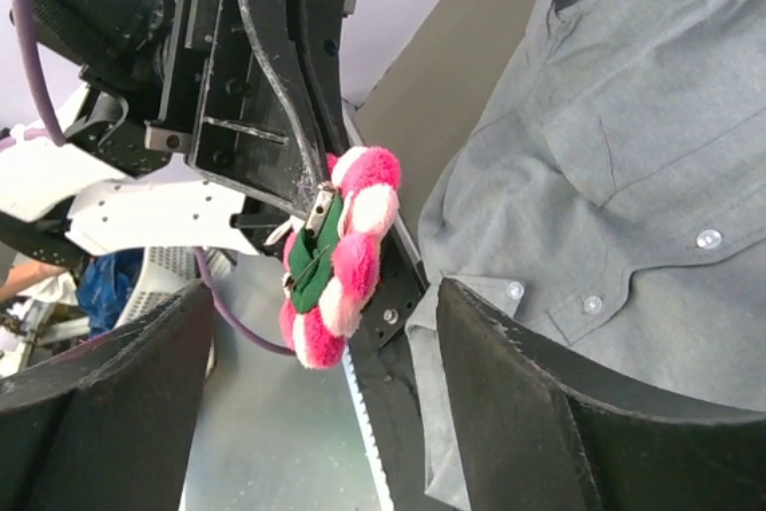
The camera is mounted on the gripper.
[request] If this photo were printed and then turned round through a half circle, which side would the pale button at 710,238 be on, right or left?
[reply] left
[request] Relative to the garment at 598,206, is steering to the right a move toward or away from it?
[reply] toward
